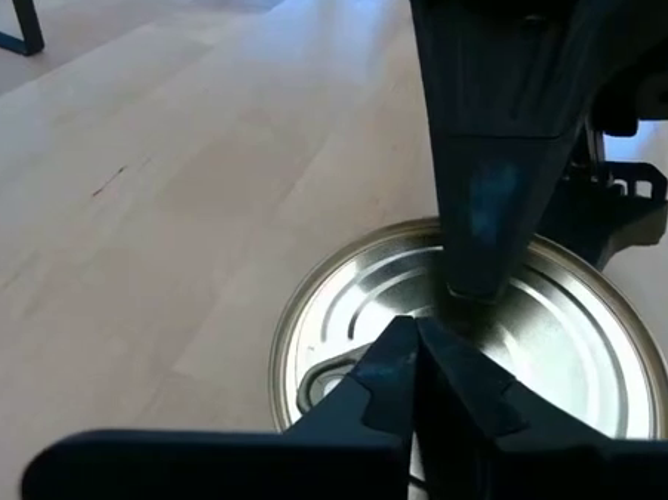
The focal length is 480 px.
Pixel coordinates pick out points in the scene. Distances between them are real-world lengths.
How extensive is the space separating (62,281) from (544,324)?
0.152 metres

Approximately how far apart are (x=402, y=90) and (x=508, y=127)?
0.667 ft

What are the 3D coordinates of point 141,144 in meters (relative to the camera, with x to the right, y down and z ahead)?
(-0.085, -0.047, 0.218)

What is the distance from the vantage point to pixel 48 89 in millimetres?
234

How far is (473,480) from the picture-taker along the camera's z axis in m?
0.062

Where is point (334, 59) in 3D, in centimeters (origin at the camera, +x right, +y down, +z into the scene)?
(0.0, -12.1, 30.8)

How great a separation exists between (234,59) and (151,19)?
0.062 metres

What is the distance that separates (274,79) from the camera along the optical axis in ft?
0.914

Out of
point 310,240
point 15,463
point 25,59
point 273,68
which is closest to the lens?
point 15,463

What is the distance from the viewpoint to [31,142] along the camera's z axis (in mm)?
206

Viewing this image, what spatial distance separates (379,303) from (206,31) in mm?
247

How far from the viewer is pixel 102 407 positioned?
0.136 meters

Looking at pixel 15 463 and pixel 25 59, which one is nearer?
pixel 15 463

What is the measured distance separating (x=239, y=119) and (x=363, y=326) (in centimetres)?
15.8

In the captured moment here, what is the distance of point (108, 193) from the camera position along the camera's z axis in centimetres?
19.4

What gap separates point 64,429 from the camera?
0.130m

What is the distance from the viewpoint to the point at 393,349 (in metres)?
0.086

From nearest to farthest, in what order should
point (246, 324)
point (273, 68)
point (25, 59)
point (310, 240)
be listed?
point (246, 324) < point (310, 240) < point (25, 59) < point (273, 68)

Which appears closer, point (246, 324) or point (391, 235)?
point (391, 235)

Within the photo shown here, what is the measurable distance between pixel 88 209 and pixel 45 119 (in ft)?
0.208

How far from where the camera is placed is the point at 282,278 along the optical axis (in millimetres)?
179

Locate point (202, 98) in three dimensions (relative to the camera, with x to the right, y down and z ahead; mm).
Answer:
(-68, -78, 252)

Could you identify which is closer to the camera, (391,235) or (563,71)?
(563,71)
